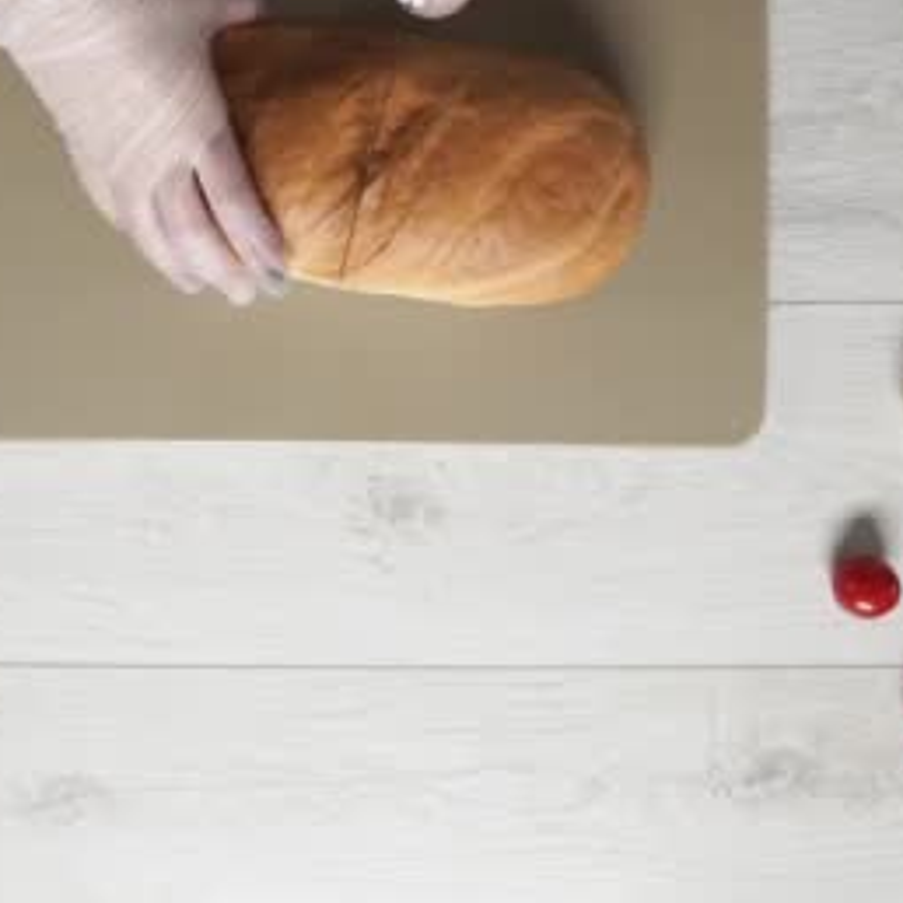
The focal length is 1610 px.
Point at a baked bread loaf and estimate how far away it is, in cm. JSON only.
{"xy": [435, 162], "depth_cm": 66.6}
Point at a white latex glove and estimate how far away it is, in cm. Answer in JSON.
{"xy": [145, 106], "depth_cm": 66.4}
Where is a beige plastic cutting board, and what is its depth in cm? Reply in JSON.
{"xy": [316, 351], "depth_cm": 74.7}
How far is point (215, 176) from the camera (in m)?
0.669
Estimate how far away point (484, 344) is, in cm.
74.8
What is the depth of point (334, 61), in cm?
68.8
